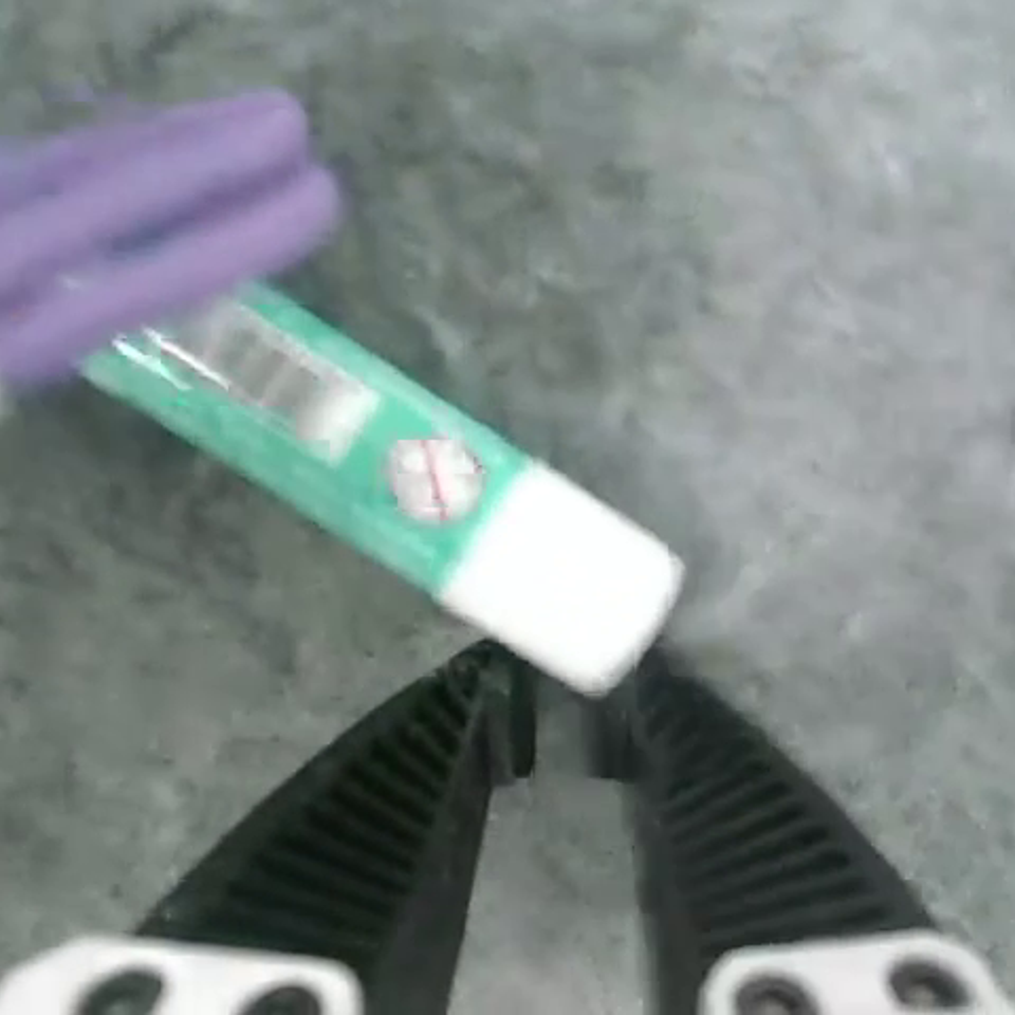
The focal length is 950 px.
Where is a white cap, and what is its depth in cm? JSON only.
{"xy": [567, 580], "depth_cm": 10.8}
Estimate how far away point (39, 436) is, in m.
0.115
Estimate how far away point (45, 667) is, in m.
0.117
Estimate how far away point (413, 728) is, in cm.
10.6
